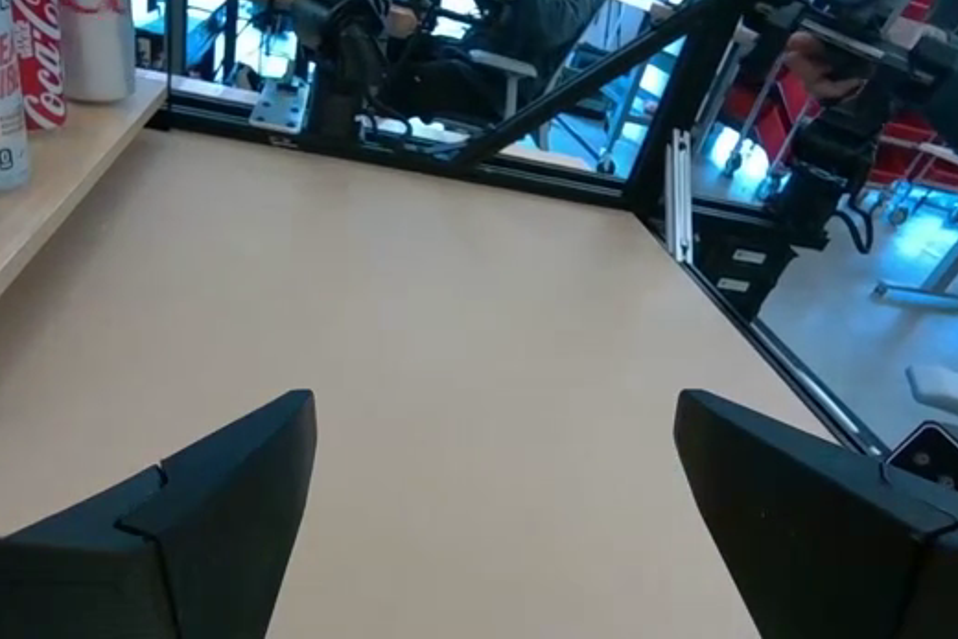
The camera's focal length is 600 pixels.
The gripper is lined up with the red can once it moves 273mm to the left and 91mm up.
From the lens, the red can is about 380mm away.
